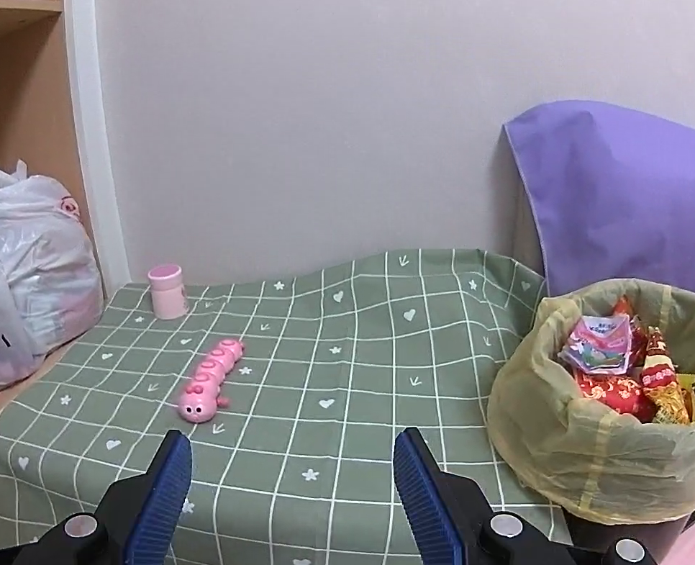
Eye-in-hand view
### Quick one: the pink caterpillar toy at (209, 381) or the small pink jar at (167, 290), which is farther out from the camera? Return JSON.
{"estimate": "small pink jar"}

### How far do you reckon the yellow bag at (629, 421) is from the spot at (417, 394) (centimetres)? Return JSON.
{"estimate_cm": 24.3}

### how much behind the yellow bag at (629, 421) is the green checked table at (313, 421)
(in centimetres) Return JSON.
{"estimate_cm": 16.8}

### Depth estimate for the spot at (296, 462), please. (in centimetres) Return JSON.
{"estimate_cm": 36.2}

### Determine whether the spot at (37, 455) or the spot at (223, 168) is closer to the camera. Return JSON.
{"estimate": "spot at (37, 455)"}

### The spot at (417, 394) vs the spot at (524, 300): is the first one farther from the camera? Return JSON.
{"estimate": false}

